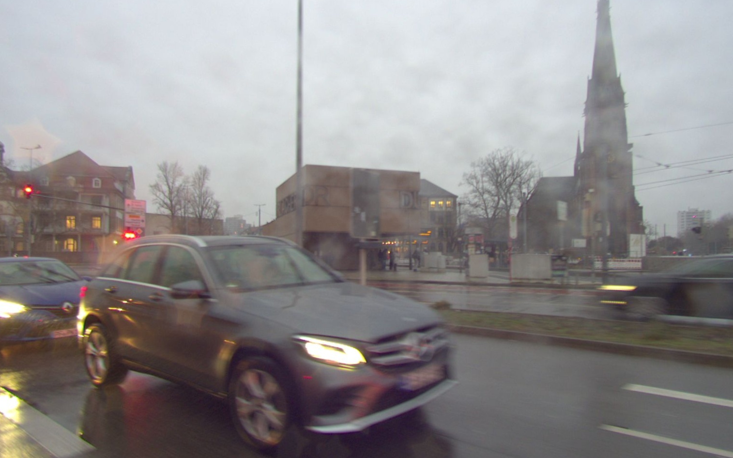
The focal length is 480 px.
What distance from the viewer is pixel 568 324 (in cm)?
900

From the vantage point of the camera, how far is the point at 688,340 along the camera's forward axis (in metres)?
7.04

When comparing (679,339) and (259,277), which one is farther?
(679,339)

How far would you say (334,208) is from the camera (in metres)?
35.2

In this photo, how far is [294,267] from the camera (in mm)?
4766

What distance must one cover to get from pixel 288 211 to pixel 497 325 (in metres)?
33.2

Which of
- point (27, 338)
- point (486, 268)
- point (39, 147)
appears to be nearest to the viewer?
point (27, 338)

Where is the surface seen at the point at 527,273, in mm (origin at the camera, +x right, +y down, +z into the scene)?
(7205, 1940, 21602)

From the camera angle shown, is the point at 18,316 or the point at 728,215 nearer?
the point at 18,316

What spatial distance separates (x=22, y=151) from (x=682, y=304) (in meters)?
60.8

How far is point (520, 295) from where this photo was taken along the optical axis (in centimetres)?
2168

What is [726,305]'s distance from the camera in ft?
30.7

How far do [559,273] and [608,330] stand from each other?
1182 centimetres

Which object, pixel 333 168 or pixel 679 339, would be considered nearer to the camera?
pixel 679 339

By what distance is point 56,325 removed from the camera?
7.35 meters

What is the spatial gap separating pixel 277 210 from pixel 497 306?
1370 inches

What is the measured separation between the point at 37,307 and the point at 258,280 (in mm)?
4253

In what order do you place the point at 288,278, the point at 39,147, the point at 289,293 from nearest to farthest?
the point at 289,293
the point at 288,278
the point at 39,147

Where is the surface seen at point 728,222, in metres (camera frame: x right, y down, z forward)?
(20.13, -0.33, 27.01)

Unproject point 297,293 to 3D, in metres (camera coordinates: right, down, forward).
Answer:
(-0.58, 0.52, 4.02)

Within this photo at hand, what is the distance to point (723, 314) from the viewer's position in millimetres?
9469

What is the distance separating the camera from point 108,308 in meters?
5.01

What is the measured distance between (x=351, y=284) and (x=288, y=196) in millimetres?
36247
